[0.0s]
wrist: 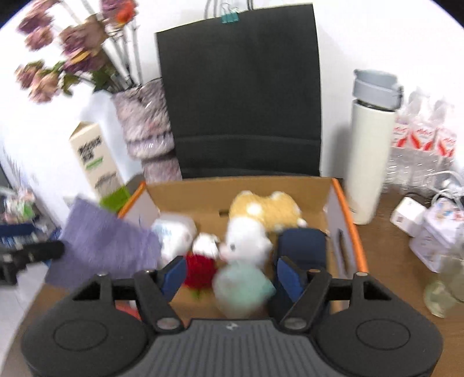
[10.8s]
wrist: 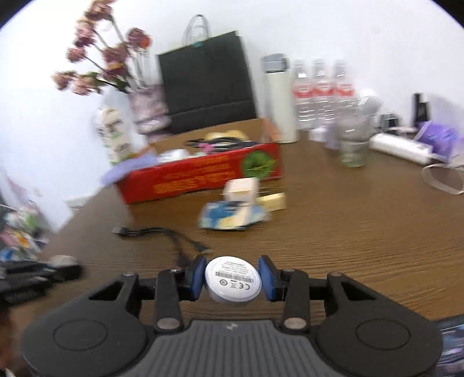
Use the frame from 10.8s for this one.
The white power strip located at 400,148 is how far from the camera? Approx. 35.2 cm
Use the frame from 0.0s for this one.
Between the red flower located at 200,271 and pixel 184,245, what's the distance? Approx. 5.1 cm
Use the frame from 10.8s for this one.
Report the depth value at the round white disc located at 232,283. Approx. 10.9 cm
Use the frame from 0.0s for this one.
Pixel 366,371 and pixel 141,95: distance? Approx. 41.6 cm
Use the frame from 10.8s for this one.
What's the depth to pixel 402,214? Approx. 23.1 cm
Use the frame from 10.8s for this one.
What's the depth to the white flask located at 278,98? Approx. 46.2 cm
